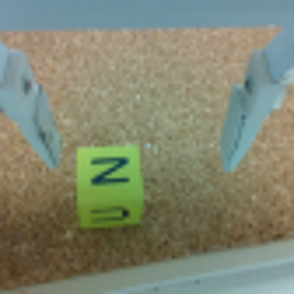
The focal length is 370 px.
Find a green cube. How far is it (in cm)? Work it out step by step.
Pixel: (110, 187)
Endpoints: (110, 148), (110, 225)
Size in the image = 225 - 148 = 77 px
Physical size: about 4.4 cm
Distance = focal length * physical size / size in the image = 370 * 4.4 / 77 = 21.1 cm
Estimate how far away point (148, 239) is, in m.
0.213
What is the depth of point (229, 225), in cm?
22.1
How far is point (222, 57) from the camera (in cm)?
30.5
